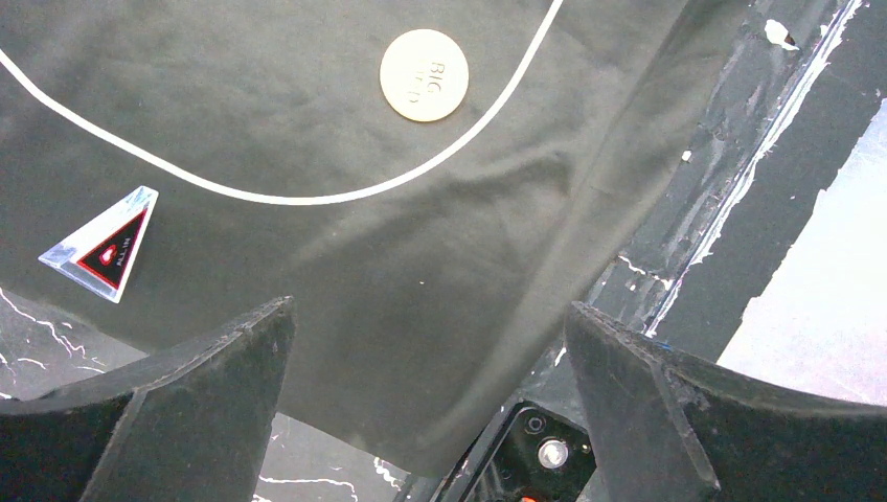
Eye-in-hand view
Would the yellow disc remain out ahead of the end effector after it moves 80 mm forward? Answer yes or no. yes
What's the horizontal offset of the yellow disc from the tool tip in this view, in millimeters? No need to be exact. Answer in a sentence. The lateral shift required before the jaws line up with the yellow disc is 5 mm to the left.
